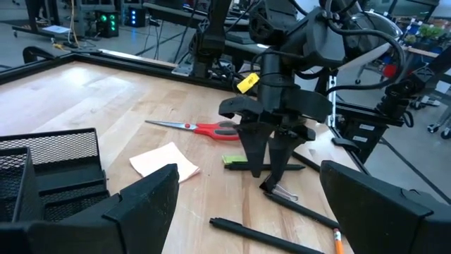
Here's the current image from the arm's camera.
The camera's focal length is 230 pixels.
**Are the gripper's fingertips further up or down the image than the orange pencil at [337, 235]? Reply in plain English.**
The gripper's fingertips are further up in the image.

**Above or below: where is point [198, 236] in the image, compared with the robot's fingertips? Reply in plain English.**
Point [198, 236] appears below the robot's fingertips in the image.

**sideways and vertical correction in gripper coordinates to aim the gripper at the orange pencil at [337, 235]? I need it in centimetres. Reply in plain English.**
Aligning the claw with the orange pencil at [337, 235] in the gripper's frame takes 12.4 centimetres right and 16.1 centimetres down.

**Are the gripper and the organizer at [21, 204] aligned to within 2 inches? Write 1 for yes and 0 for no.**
0

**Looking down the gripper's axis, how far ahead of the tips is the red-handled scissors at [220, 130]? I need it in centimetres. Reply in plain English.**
The gripper's remaining advance to be level with the red-handled scissors at [220, 130] is 31.4 centimetres.

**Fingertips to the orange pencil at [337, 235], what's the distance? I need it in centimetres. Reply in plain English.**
From the end effector fingertips to the orange pencil at [337, 235] it is 23.7 centimetres.

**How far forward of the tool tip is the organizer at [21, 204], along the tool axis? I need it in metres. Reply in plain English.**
To be level with the organizer at [21, 204], the gripper must still advance 0.017 metres.

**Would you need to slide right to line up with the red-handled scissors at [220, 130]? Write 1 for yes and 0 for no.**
0

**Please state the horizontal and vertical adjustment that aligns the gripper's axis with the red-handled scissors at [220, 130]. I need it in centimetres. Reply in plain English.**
To center the red-handled scissors at [220, 130] on the tool axis, the gripper moves 2.5 centimetres left and 9.6 centimetres down.

